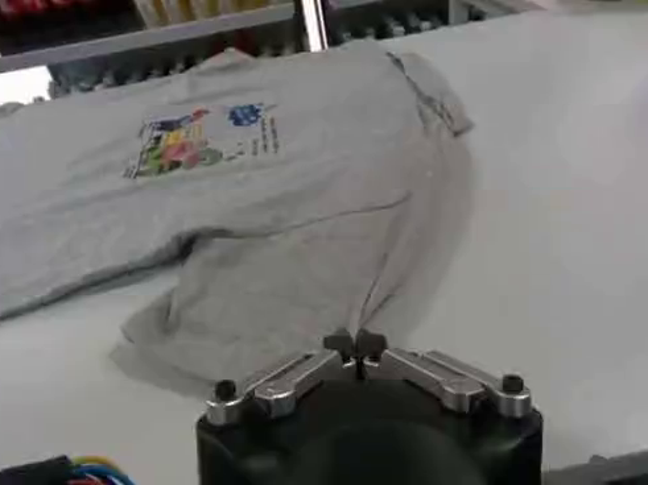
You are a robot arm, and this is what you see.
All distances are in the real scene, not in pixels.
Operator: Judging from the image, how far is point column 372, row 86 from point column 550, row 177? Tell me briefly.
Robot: Just about 23.9 centimetres.
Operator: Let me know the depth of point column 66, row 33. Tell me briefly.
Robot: Maybe 127.8 centimetres.
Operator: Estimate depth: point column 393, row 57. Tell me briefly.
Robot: Depth: 54.4 centimetres.
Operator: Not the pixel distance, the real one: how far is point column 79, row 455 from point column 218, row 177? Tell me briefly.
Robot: My estimate is 23.9 centimetres.
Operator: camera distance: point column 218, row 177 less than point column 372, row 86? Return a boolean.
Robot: true
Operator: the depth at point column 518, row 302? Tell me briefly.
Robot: Looks like 23.7 centimetres.
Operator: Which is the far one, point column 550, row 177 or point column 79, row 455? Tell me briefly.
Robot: Point column 550, row 177, I'd say.
